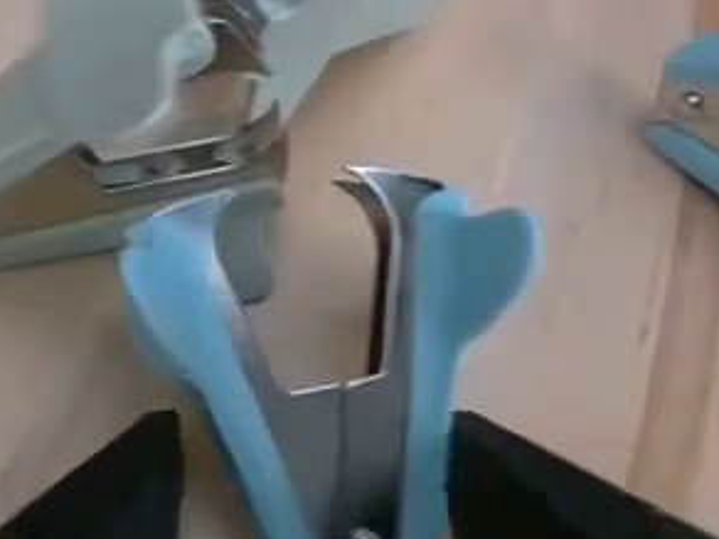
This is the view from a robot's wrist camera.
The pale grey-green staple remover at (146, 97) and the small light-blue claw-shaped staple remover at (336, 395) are 41 millimetres apart.
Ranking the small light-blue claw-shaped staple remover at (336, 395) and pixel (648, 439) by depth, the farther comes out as pixel (648, 439).
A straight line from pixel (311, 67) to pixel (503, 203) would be 42 millimetres long.
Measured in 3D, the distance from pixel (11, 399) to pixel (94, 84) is 48 millimetres.
